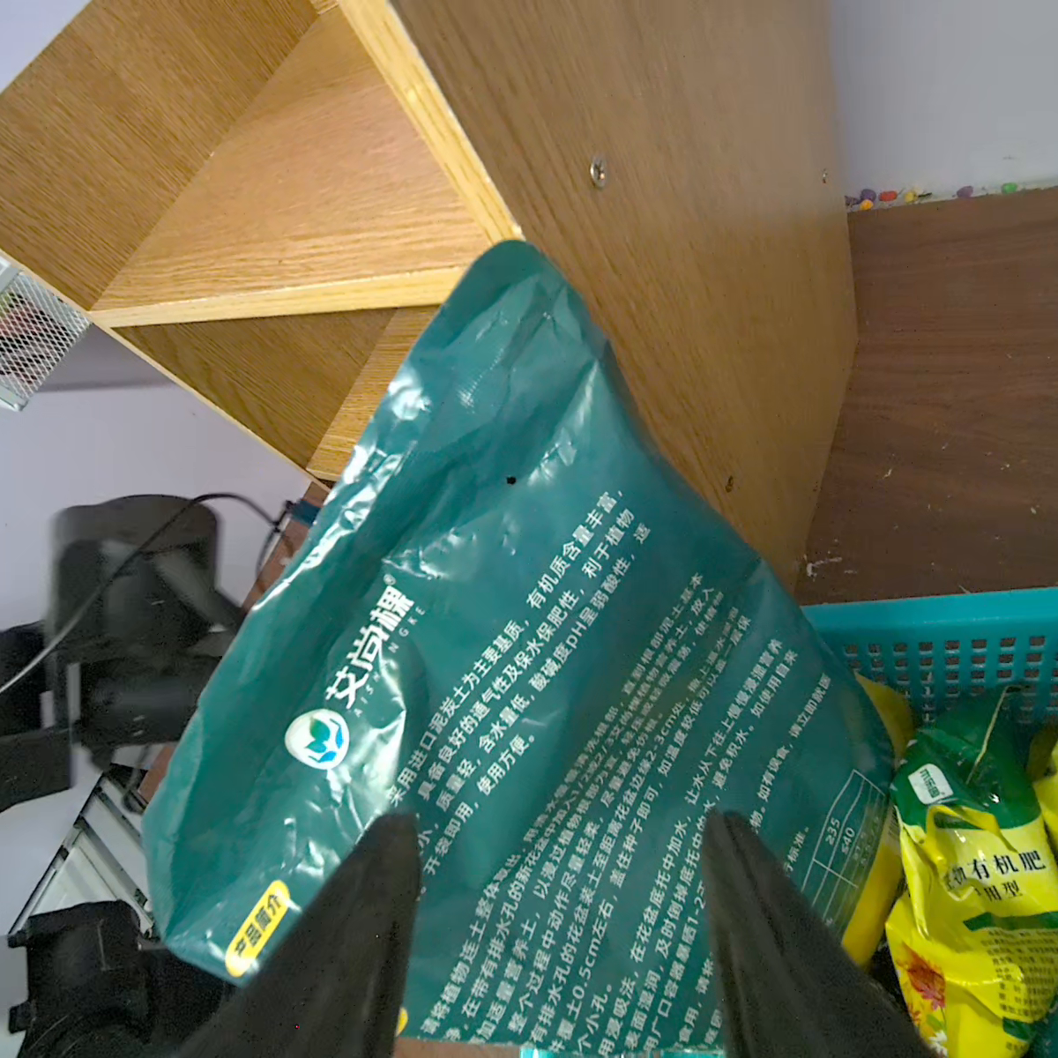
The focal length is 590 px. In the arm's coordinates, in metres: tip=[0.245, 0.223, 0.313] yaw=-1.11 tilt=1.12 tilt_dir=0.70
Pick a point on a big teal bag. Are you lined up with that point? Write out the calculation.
Big teal bag: pixel (526, 641)
Going straight down, the gripper lands at: (802, 925)
Gap right in the picture ≈ -0.029 m
Gap up in the picture ≈ 0.056 m
Picture right, in the arm's axes = (cos(yaw), sin(yaw)) = (cos(-1.11), sin(-1.11)) = (0.445, -0.896)
Picture up, in the arm's axes = (-sin(yaw), cos(yaw)) = (0.896, 0.445)
Move = gap right * picture right + gap up * picture up = -0.029 * (0.445, -0.896) + 0.056 * (0.896, 0.445) = (0.037, 0.051) m
New position = tip + move = (0.245, 0.223) + (0.037, 0.051) = (0.282, 0.274) m
Distance to move = sqrt(0.037^2 + 0.051^2) = 0.063 m
Lined up (within 0.02 m)? 0.063 >= 0.02, so no
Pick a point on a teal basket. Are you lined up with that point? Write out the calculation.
Teal basket: pixel (1029, 623)
Going straight down, the gripper lands at: (802, 925)
Gap right in the picture ≈ 0.127 m
Gap up in the picture ≈ 0.097 m
Picture right, in the arm's axes = (cos(yaw), sin(yaw)) = (cos(-1.11), sin(-1.11)) = (0.445, -0.896)
Picture up, in the arm's axes = (-sin(yaw), cos(yaw)) = (0.896, 0.445)
Move = gap right * picture right + gap up * picture up = 0.127 * (0.445, -0.896) + 0.097 * (0.896, 0.445) = (0.143, -0.071) m
New position = tip + move = (0.245, 0.223) + (0.143, -0.071) = (0.388, 0.152) m
Distance to move = sqrt(0.143^2 + (-0.071)^2) = 0.160 m
Lined up (within 0.02 m)? 0.160 >= 0.02, so no
